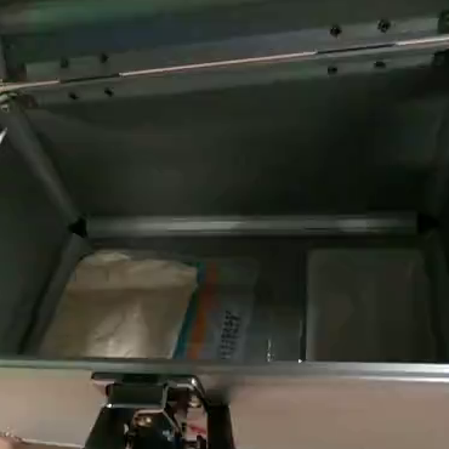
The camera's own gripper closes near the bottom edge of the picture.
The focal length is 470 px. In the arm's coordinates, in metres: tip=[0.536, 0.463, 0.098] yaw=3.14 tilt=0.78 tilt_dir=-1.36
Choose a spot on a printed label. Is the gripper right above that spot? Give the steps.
Printed label: at (229, 333)
Going straight down, the gripper lands at: (167, 428)
Offset right in the image ≈ 0.012 m
Offset up in the image ≈ 0.083 m
Image right, in the arm's axes = (cos(yaw), sin(yaw)) = (cos(3.14), sin(3.14)) = (-1.000, 0.002)
Image up, in the arm's axes = (-sin(yaw), cos(yaw)) = (-0.002, -1.000)
Move = offset right × image right + offset up × image up = 0.012 × (-1.000, 0.002) + 0.083 × (-0.002, -1.000) = (-0.012, -0.083) m
New position = tip + move = (0.536, 0.463) + (-0.012, -0.083) = (0.524, 0.380) m
Distance to move = √((-0.012)² + (-0.083)²) = 0.084 m
Lined up (within 0.02 m)? 0.084 ≥ 0.02, so no
